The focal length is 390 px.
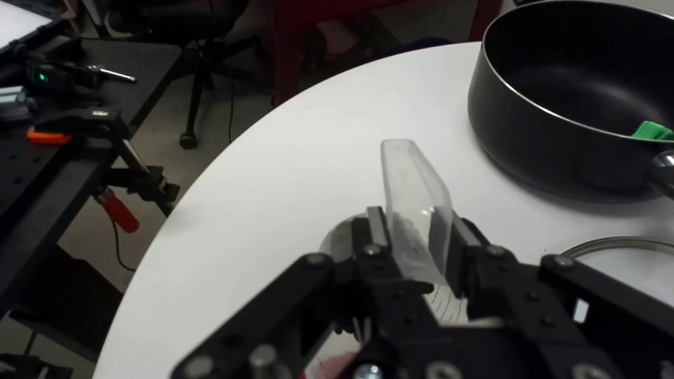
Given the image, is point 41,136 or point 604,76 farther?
point 604,76

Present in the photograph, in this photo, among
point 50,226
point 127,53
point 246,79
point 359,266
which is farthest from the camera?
point 246,79

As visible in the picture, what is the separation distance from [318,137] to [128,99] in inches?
8.32

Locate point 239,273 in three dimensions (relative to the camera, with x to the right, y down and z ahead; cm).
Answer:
(-9.1, 7.8, 36.1)

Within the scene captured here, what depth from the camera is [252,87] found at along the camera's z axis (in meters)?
1.64

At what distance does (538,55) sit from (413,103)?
17.5cm

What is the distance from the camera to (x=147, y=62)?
45.9 cm

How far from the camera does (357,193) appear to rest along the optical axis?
411 mm

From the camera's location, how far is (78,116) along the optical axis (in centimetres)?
34.9

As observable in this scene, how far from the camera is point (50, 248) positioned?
1.055ft

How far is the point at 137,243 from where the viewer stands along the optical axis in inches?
45.94

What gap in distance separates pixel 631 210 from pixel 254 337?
1.428ft

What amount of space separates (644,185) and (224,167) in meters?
0.42

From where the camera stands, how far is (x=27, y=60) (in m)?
0.40

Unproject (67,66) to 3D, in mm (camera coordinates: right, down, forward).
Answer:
(-284, -131, 406)

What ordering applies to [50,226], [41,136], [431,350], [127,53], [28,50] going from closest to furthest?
[431,350] < [50,226] < [41,136] < [28,50] < [127,53]

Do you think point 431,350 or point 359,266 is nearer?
point 431,350

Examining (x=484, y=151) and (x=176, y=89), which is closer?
(x=484, y=151)

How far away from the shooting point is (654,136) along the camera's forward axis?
37.7 cm

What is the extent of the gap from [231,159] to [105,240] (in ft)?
3.21

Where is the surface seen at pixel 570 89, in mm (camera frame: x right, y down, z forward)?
(308, -133, 511)

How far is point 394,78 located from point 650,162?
31.0 centimetres

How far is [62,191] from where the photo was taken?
0.35 metres
